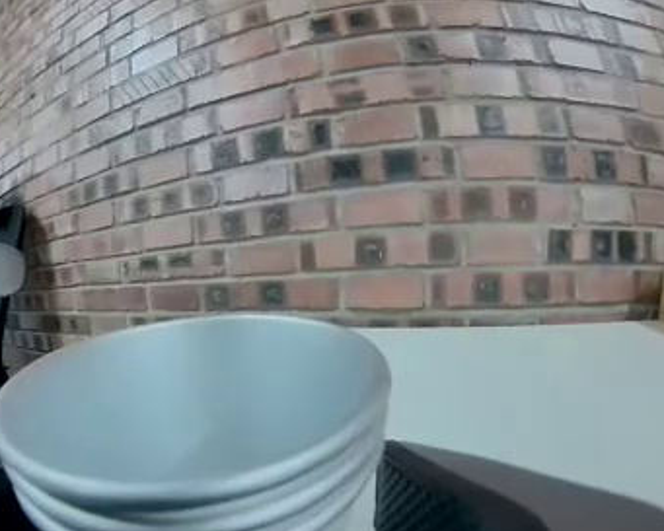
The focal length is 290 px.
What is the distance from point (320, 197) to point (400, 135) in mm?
140

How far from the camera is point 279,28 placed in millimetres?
407

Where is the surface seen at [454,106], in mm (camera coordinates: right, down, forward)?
(179, -219, 402)

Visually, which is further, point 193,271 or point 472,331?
point 193,271

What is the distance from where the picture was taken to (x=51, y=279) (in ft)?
1.556

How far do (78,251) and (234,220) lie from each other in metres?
0.373

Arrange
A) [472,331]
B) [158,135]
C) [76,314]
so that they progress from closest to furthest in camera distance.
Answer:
[472,331]
[158,135]
[76,314]

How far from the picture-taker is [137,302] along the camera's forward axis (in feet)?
1.510

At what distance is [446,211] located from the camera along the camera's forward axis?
16.29 inches

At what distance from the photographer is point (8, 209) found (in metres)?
0.418

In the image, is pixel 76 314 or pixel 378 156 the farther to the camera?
pixel 76 314

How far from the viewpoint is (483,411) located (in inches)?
14.75

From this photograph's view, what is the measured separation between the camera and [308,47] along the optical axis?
1.339 ft

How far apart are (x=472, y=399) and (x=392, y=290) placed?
0.181m

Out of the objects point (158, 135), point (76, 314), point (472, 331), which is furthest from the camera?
point (76, 314)

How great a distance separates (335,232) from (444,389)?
25.7 centimetres

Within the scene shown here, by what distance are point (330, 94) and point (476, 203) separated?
0.249 m

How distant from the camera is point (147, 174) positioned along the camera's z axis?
1.451ft

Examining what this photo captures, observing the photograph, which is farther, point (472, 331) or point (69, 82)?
point (69, 82)

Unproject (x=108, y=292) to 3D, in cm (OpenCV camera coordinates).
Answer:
(-43.5, 4.7, 46.4)

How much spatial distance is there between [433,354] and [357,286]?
136 mm

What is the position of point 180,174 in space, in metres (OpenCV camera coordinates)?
(-0.242, -0.160, 0.437)

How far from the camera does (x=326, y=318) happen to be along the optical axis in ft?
1.427
